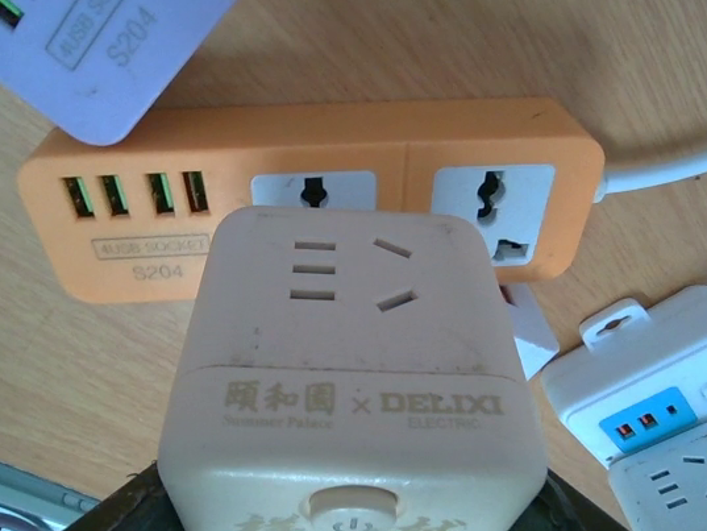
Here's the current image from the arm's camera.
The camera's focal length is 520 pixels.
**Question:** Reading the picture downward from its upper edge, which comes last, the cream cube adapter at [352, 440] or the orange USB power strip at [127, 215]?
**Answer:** The cream cube adapter.

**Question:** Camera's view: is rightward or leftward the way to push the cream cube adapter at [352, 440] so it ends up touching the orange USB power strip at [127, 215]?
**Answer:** Leftward.

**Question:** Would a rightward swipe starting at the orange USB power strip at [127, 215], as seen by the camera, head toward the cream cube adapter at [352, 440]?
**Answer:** Yes.

